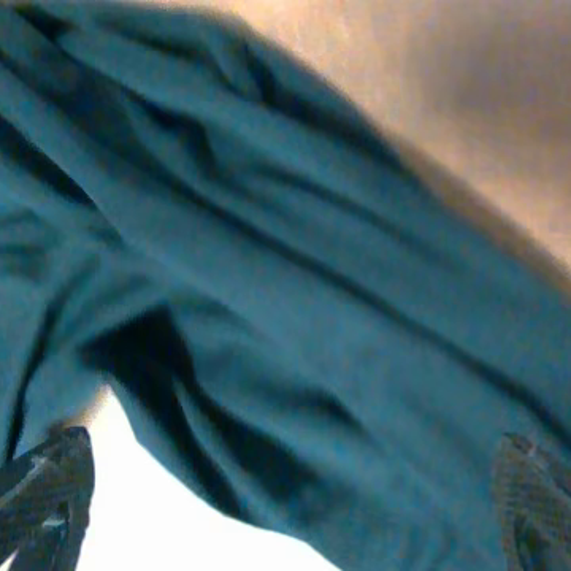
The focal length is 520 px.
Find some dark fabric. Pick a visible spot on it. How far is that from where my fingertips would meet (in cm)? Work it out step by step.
Where the fingertips would meet: pixel (292, 472), depth ≈ 9.5 cm
Dark fabric: pixel (173, 238), depth ≈ 23.8 cm
Forward = object depth − fingertip depth = 23.8 − 9.5 = 14.3 cm
Right of the fingertips ≈ -5.5 cm
Down from the fingertips ≈ -5.5 cm
Straight-line distance = √(forward² + right² + down²) = √(14.3² + (-5.5)² + (-5.5)²) = 16.3 cm
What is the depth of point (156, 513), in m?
0.253
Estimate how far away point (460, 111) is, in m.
0.219
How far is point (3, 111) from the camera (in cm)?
25.6
